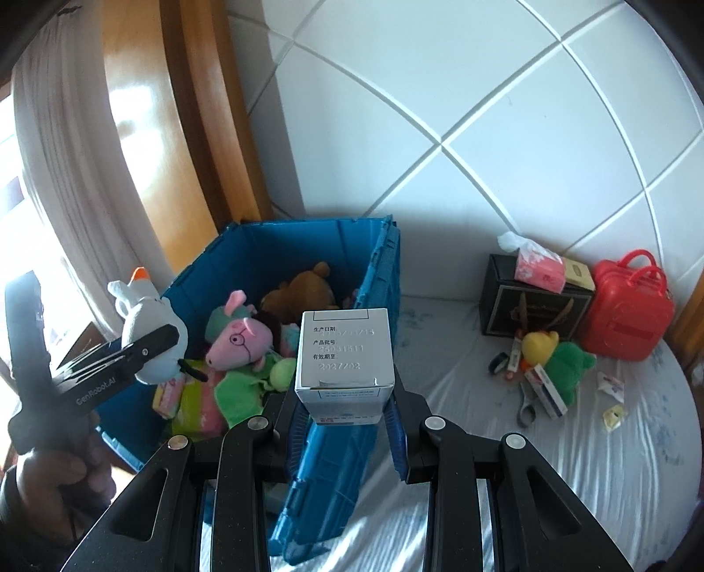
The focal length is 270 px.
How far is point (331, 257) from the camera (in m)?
0.616
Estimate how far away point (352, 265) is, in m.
0.616
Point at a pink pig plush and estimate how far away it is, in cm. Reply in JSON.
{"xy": [240, 341], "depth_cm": 41.3}
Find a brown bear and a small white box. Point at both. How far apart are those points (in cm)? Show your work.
Brown bear: at (304, 286), depth: about 59.8 cm
Small white box: at (346, 357), depth: about 9.1 cm
Gap in the image plane: about 10.6 cm
Depth gap = 59.8 - 9.1 = 50.7 cm
Straight-line distance = sqrt(gap in the image plane^2 + depth gap^2) = sqrt(10.6^2 + 50.7^2) = 51.8 cm
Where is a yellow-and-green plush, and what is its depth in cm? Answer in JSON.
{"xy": [559, 357], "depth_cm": 43.7}
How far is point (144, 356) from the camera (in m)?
0.161
